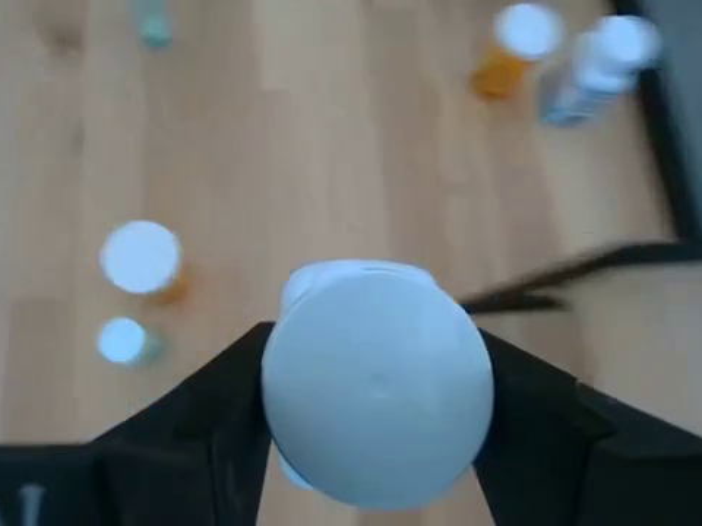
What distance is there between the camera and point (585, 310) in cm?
22.4

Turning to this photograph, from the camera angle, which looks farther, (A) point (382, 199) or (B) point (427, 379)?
(A) point (382, 199)

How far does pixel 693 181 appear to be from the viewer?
0.414 meters

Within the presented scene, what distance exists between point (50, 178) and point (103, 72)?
99mm

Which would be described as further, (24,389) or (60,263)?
(60,263)

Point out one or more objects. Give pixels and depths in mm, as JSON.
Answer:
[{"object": "small white-capped medicine bottle", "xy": [375, 383], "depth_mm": 77}]

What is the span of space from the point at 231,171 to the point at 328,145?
0.081 metres

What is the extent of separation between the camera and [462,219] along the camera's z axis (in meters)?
0.390

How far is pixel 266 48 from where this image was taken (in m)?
0.397

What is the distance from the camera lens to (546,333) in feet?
1.243

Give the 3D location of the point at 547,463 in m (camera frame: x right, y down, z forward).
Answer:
(0.027, 0.027, 0.066)

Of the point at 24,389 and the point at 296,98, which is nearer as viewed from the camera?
the point at 24,389

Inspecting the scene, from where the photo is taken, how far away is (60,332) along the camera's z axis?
1.039ft

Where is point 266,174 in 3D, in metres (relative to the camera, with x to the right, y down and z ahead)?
(-0.067, -0.070, 0.371)

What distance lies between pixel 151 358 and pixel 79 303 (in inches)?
2.64

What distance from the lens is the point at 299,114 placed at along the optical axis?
38.7 centimetres

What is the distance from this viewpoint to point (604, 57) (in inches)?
13.97

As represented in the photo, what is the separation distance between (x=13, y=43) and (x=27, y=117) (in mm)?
70
